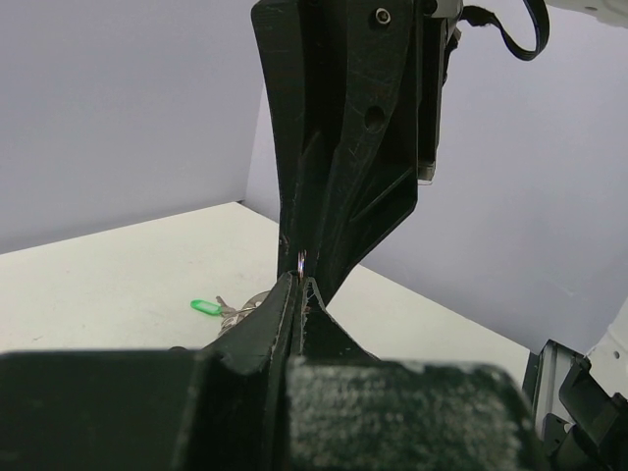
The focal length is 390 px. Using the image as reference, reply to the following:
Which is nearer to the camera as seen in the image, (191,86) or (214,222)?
(191,86)

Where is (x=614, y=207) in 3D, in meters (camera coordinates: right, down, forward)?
(0.465, -0.050, 0.585)

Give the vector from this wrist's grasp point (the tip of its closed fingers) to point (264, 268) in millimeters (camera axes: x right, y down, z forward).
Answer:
(-81, 35, 554)

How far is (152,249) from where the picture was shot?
2.207 ft

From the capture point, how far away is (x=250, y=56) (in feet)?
2.68

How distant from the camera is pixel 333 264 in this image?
160 millimetres

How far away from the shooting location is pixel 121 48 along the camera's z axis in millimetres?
594

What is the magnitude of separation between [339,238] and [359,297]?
0.54 m

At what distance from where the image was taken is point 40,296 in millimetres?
506

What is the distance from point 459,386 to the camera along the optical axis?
0.03m

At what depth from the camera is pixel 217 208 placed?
89.4 centimetres

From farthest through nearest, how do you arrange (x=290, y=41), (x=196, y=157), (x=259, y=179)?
(x=259, y=179), (x=196, y=157), (x=290, y=41)

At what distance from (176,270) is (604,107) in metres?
0.70

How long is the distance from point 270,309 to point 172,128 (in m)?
0.72

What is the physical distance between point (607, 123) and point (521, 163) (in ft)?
0.41

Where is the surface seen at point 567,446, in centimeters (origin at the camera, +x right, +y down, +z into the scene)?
(27.3, 22.1, 40.7)

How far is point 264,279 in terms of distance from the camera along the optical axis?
2.195 ft

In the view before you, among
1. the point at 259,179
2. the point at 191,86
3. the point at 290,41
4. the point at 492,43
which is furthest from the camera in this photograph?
the point at 259,179

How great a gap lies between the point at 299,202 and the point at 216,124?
2.387ft

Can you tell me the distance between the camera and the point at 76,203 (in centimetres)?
64.4

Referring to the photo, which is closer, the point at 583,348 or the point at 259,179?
the point at 583,348

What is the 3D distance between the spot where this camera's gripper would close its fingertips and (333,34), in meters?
0.10

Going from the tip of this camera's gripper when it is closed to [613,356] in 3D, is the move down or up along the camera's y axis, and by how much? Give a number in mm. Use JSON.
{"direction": "down", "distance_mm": 92}

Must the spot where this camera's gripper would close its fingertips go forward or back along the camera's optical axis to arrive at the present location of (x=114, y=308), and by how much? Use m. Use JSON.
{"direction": "forward", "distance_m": 0.370}

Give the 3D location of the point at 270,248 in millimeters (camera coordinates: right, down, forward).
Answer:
(-83, 18, 776)

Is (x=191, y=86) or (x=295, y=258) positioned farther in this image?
(x=191, y=86)
